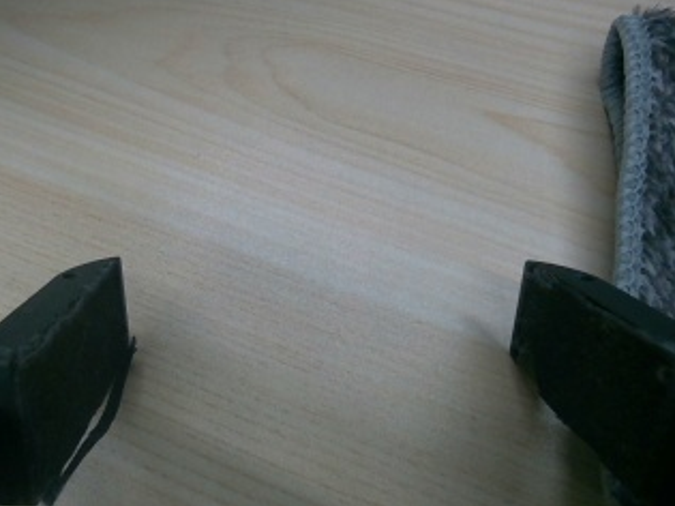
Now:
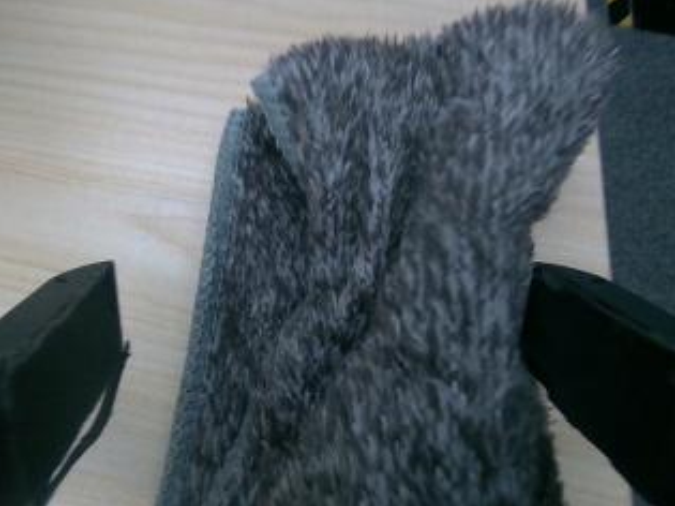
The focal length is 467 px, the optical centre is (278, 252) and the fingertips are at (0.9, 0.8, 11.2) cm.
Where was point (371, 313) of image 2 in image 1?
out of view
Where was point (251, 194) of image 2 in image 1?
[669, 90]
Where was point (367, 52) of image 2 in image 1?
out of view
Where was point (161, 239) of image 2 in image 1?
[525, 136]
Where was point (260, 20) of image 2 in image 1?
out of view
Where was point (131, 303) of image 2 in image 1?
[501, 189]
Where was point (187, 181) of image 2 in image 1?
[541, 90]
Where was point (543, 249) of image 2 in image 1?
out of view
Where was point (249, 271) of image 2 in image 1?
out of view
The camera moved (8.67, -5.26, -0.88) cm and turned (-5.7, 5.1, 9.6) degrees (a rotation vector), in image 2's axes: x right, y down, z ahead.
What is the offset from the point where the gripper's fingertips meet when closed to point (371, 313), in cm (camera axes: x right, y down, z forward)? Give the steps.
Same point in image 1: out of view, so can't triangulate
Depth ≈ 8.9 cm
Right of the camera = (x - centre x) × depth / focal length = (371 - 278) × 8.9 / 467 = 1.8 cm
Down from the camera = (y - centre y) × depth / focal length = (313 - 252) × 8.9 / 467 = 1.2 cm
Offset = (right, down, depth) - fingertips = (1.8, 1.2, 8.9) - (0.9, 0.8, 11.2) = (0.9, 0.4, -2.3) cm
Is that point where the fingertips would close? yes
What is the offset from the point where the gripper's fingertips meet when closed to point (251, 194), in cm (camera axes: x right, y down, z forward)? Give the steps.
Same point in image 1: (669, 90)
Lens distortion: small
With the camera's turn undone = (669, 90) rotated by (5.7, -5.1, -9.6) degrees = (584, -11)
Parallax in x = 584 - 251 = 333 px
Pixels from centre = 584 - 278 = 306 px
Depth = (focal length × move right - pixels from centre × move ahead) / parallax = (467 × 8.67 - 306 × (-0.88)) / 333 = (4048.89 - (-269.28)) / 333 = 4318.17 / 333 = 13.0 cm
Right of the camera = (x - centre x) × depth / focal length = (251 - 278) × 13.0 / 467 = -0.8 cm
Down from the camera = (y - centre y) × depth / focal length = (194 - 252) × 13.0 / 467 = -1.6 cm
Offset = (right, down, depth) - fingertips = (-0.8, -1.6, 13.0) - (0.9, 0.8, 11.2) = (-1.7, -2.4, 1.8) cm
Is that point where the fingertips would close? no
